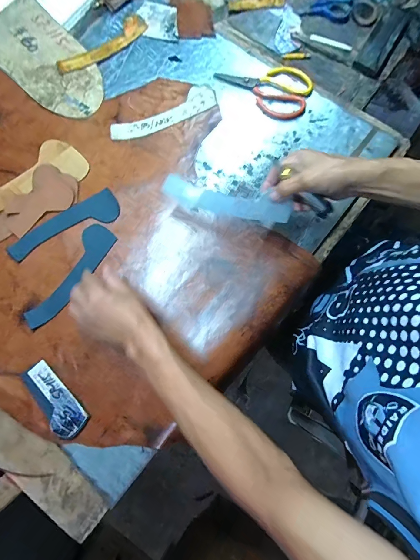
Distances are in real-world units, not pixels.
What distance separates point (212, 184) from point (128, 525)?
4.418 feet

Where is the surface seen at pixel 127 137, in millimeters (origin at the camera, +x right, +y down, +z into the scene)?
(-155, -268, 567)

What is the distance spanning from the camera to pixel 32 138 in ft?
1.889

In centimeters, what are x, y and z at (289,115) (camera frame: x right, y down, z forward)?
(14.8, -30.6, 56.0)

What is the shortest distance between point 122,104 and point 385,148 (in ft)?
1.605

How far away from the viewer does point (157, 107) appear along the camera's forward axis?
576mm

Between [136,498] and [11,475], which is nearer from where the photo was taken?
[11,475]

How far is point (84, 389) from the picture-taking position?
0.485m

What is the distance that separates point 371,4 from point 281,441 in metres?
1.421

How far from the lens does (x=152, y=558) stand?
1.149 meters

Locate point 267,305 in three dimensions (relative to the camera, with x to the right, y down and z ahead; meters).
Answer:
(0.095, 0.043, 0.496)

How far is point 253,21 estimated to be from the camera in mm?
619

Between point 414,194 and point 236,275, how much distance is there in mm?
270

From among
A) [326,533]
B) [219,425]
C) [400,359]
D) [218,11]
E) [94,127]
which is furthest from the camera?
[218,11]

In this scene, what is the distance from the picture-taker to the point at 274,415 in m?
1.316

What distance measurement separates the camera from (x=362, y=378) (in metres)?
0.324

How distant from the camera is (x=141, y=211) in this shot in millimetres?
541

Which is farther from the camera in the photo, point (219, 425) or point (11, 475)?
point (11, 475)

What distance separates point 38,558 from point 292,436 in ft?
3.266

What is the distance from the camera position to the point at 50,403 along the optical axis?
0.480 m

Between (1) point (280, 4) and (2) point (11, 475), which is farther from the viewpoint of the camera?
(1) point (280, 4)

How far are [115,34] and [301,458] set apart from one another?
1508mm

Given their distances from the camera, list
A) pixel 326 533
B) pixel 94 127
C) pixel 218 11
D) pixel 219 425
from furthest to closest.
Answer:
pixel 218 11 → pixel 94 127 → pixel 219 425 → pixel 326 533
